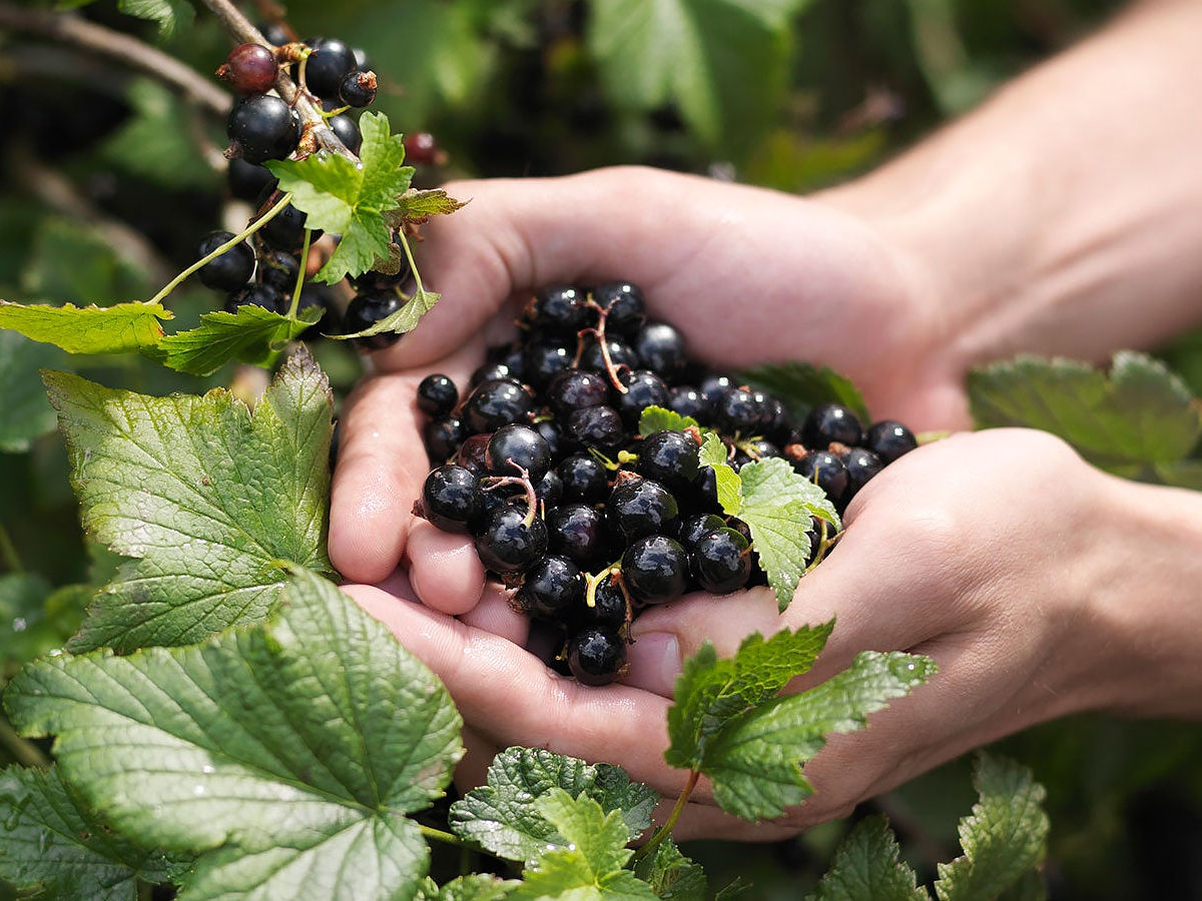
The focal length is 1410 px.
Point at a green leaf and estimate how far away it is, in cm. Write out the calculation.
Pixel: (197, 501)
Endpoints: (70, 648), (318, 368)
Span in the image = sqrt((318 - 70)**2 + (648 - 368)**2) = 374 px
Actual span ~ 7.7 cm
Distance from the camera = focal length * actual span / span in the image = 1410 * 7.7 / 374 = 29.0 cm
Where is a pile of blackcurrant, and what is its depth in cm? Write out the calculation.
Pixel: (611, 477)
Endpoints: (431, 459), (910, 448)
Span in the image = sqrt((910 - 431)**2 + (459 - 448)**2) = 479 px
Actual span ~ 10.9 cm
Distance from the camera = focal length * actual span / span in the image = 1410 * 10.9 / 479 = 32.1 cm
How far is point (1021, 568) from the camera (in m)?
0.317
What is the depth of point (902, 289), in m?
0.406
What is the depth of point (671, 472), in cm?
31.2
